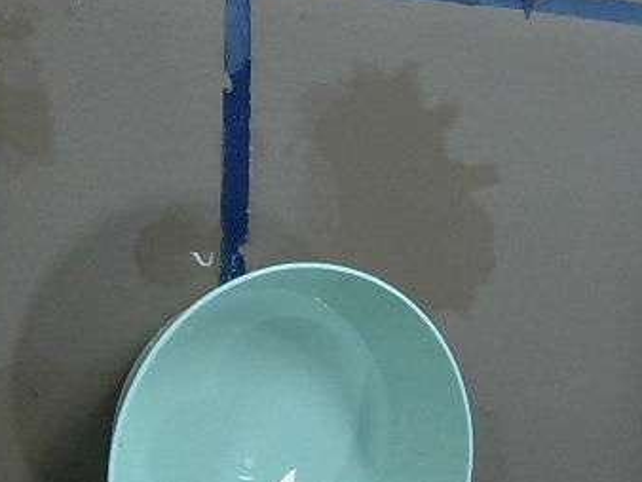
For this image, is point (103, 139) less than 20 cm away from the camera? Return a boolean. -> False
How far is point (407, 255) from me, looking through this camera? -> 33.5 cm.
Pick the farther one: point (35, 164) or point (321, 143). -> Point (321, 143).
